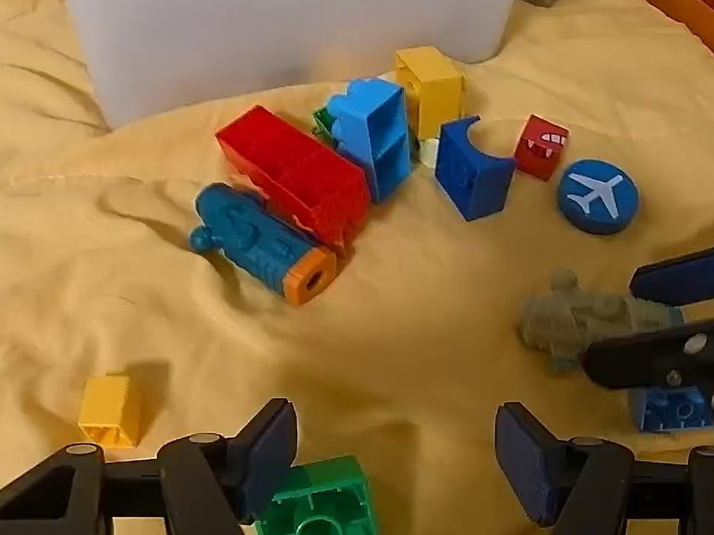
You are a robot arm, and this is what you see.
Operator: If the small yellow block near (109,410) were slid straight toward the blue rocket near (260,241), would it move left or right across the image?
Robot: Right
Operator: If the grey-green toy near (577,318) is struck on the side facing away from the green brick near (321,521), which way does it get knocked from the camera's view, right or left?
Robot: Left
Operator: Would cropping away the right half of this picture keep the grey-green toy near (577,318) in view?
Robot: No
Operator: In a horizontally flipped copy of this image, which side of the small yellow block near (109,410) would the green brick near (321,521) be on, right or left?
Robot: Left
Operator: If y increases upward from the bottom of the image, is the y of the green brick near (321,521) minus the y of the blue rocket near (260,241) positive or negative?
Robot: Negative
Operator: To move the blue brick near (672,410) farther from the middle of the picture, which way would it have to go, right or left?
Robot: Right
